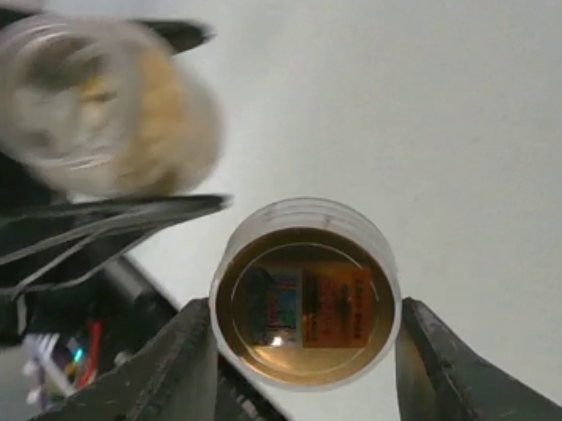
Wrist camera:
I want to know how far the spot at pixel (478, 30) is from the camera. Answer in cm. Roughly 40.3 centimetres from the viewpoint.
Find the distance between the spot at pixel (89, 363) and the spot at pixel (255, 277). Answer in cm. They're about 49.6 centimetres apart.
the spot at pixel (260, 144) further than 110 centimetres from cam No.
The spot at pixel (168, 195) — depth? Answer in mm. The spot at pixel (168, 195) sits about 218 millimetres away.
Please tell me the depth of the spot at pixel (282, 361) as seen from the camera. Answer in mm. Approximately 137 millimetres.
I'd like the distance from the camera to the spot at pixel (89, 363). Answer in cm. Roughly 58.8 centimetres from the viewpoint.
